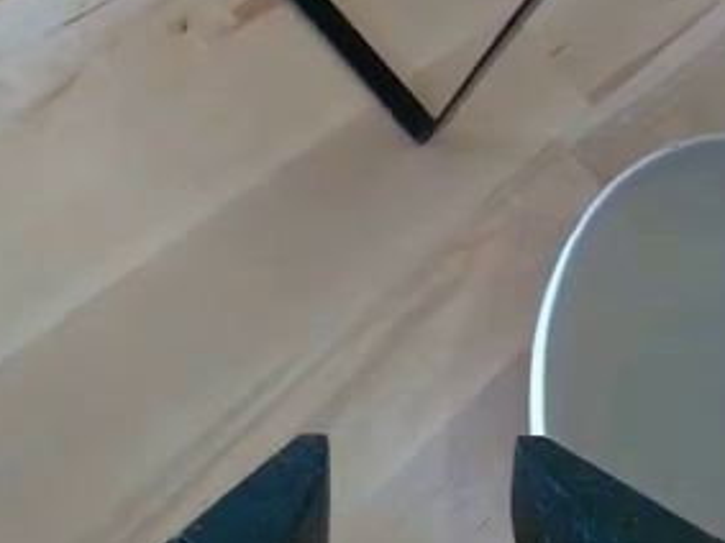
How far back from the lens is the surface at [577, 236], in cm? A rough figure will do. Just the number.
26
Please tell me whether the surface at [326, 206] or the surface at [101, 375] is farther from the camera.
surface at [326, 206]
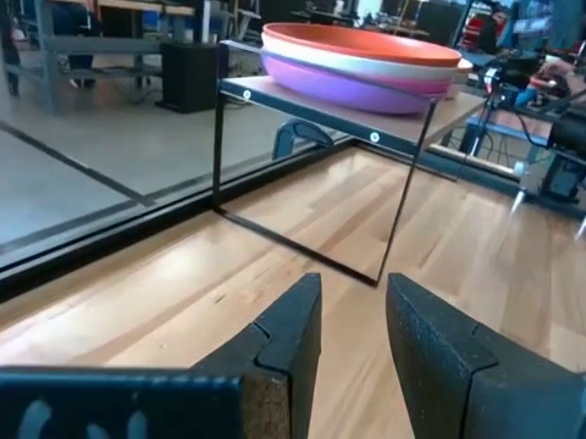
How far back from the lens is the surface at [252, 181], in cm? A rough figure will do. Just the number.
52
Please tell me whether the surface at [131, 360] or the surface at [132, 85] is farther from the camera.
surface at [132, 85]
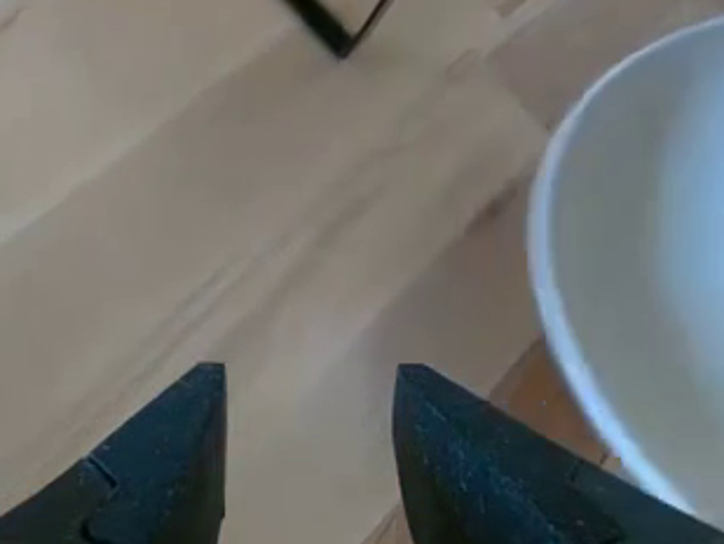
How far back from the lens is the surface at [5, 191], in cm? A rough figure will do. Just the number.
21
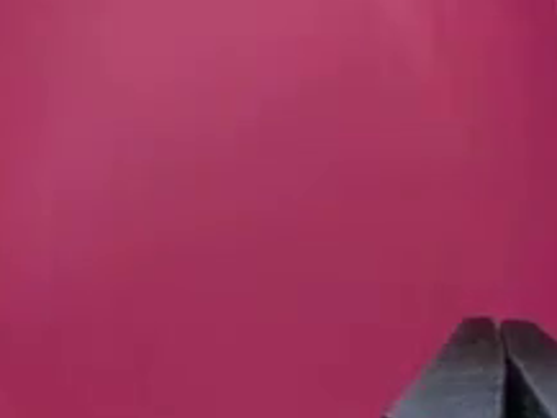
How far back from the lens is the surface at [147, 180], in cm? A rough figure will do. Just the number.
19
